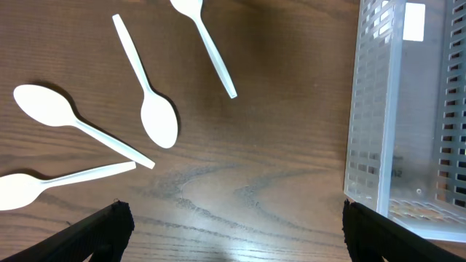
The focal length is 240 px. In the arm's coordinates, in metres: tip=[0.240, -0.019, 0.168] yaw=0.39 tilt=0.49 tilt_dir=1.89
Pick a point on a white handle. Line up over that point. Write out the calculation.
White handle: at (109, 141)
Spot straight below the gripper: (229, 165)
Error right in the image ≈ -0.139 m
Error up in the image ≈ 0.027 m
Image right, in the arm's axes = (cos(yaw), sin(yaw)) = (cos(0.39), sin(0.39)) = (0.925, 0.380)
Image up, in the arm's axes = (-sin(yaw), cos(yaw)) = (-0.380, 0.925)
Move = error right × image right + error up × image up = -0.139 × (0.925, 0.380) + 0.027 × (-0.380, 0.925) = (-0.139, -0.028) m
Target = tip + move = (0.240, -0.019) + (-0.139, -0.028) = (0.101, -0.047) m
Length of the move = √((-0.139)² + (-0.028)²) = 0.142 m
Lined up to begin with (within 0.02 m)? 0.142 ≥ 0.02, so no
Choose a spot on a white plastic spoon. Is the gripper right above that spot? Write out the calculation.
White plastic spoon: at (157, 112)
Spot straight below the gripper: (229, 165)
Error right in the image ≈ -0.084 m
Error up in the image ≈ 0.062 m
Image right, in the arm's axes = (cos(yaw), sin(yaw)) = (cos(0.39), sin(0.39)) = (0.925, 0.380)
Image up, in the arm's axes = (-sin(yaw), cos(yaw)) = (-0.380, 0.925)
Move = error right × image right + error up × image up = -0.084 × (0.925, 0.380) + 0.062 × (-0.380, 0.925) = (-0.101, 0.025) m
Target = tip + move = (0.240, -0.019) + (-0.101, 0.025) = (0.139, 0.006) m
Length of the move = √((-0.101)² + 0.025²) = 0.104 m
Lined up (within 0.02 m)? 0.104 ≥ 0.02, so no
